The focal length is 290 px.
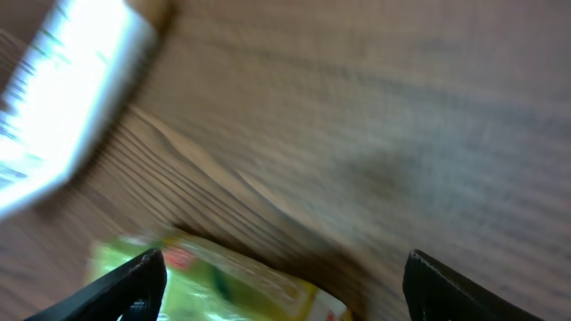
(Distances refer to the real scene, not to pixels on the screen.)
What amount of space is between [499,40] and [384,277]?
0.138 metres

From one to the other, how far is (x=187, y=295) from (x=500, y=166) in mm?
165

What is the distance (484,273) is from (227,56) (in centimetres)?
19.6

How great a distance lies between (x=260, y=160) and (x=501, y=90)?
0.135 meters

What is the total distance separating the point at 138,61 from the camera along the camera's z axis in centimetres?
20.9

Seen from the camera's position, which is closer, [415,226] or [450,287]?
[450,287]

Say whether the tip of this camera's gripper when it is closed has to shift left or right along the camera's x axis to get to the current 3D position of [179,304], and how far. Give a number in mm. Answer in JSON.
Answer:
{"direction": "left", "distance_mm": 49}

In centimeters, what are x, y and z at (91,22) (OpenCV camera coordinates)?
(-12.3, -8.8, 18.4)

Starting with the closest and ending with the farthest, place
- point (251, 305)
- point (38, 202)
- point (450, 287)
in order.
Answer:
point (450, 287) → point (251, 305) → point (38, 202)

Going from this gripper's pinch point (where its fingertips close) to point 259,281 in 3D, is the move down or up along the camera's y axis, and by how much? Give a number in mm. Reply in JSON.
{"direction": "down", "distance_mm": 25}

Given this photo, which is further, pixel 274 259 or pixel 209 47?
pixel 209 47

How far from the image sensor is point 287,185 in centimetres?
17.5

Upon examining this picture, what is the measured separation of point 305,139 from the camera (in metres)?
0.175

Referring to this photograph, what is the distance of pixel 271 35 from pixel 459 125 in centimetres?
12.5

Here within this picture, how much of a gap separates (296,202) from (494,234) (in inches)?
3.99

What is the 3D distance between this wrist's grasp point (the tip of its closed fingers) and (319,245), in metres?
0.075

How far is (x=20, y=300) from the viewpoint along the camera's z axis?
0.773 ft

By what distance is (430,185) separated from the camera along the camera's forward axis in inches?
5.96

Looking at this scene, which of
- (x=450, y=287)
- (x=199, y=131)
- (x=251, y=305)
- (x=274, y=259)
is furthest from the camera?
(x=199, y=131)

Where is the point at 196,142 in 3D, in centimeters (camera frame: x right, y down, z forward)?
(-5.9, -1.2, 19.9)

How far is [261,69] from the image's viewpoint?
19.0 centimetres

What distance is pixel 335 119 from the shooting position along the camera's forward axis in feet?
0.561

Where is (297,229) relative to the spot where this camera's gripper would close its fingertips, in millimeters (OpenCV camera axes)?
(9, 7, 76)

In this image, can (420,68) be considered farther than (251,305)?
Yes

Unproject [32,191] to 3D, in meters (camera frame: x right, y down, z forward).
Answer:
(-0.171, 0.022, 0.195)

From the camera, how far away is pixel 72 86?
188 mm

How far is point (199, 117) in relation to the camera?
7.89 inches
